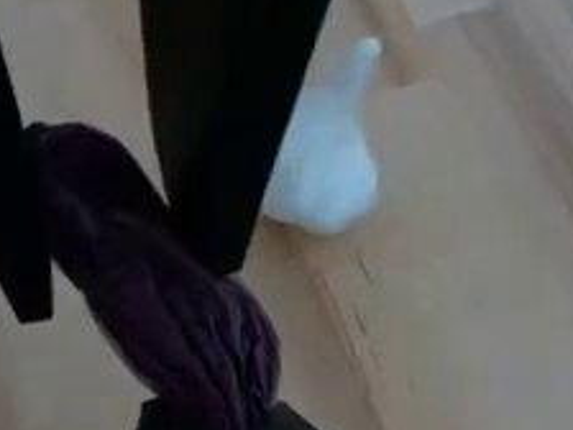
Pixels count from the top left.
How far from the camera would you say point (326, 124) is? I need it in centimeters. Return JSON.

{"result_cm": 31}

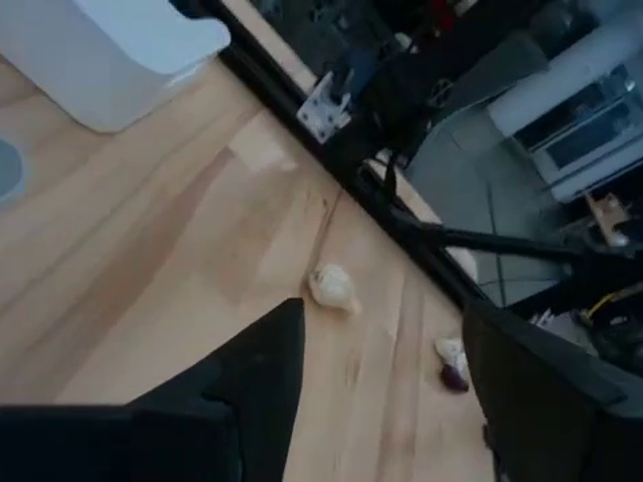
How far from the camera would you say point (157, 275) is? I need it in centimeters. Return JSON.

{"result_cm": 32}

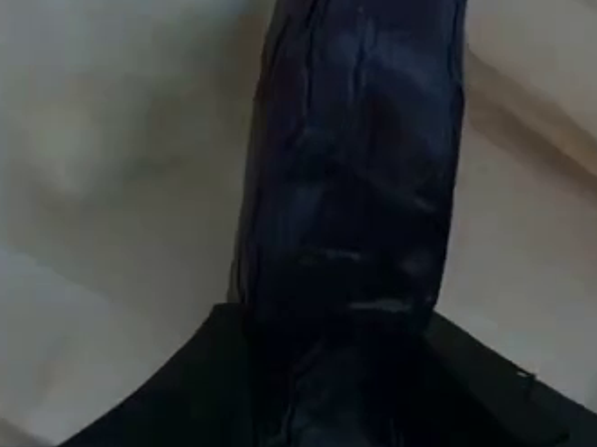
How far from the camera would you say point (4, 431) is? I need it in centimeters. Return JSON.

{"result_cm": 15}

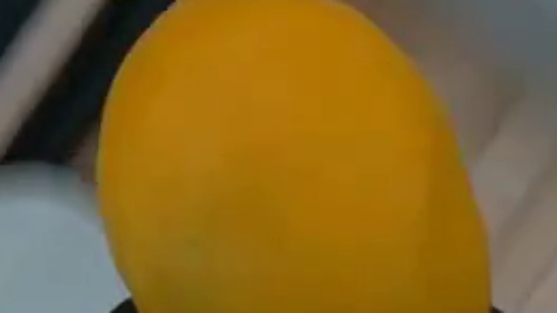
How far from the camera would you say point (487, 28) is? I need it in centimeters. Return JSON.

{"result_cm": 28}

